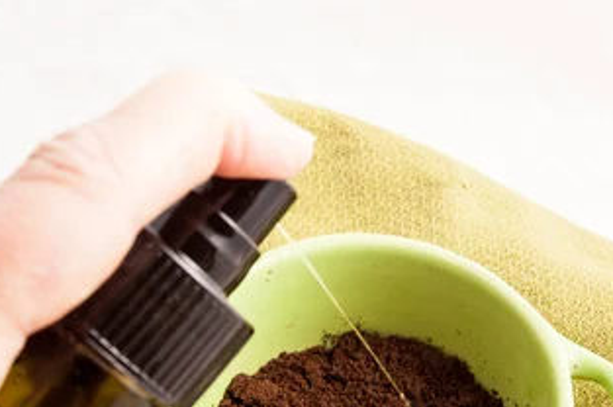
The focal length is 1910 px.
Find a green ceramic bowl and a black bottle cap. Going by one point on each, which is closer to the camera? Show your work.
Green ceramic bowl: at (449, 325), depth ≈ 49.0 cm
Black bottle cap: at (183, 290), depth ≈ 35.2 cm
Depths: 35.2 < 49.0
Answer: black bottle cap
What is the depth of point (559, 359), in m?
0.46
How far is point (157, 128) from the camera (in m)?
0.35
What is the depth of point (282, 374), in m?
0.49
